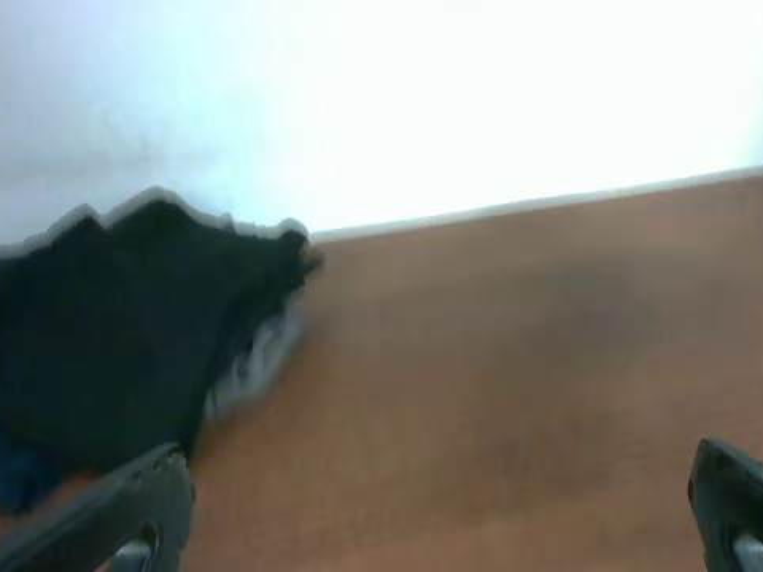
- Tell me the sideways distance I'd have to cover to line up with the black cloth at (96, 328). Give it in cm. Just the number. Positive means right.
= -25.7
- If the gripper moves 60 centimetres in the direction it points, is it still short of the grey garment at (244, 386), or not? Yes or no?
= No
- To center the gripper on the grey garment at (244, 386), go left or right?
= left
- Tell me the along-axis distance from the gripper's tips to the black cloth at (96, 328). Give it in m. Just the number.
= 0.254
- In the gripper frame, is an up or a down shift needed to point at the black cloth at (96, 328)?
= down
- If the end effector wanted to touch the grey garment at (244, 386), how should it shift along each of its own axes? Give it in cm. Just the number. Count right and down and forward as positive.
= -15.8, 17.7, 25.9
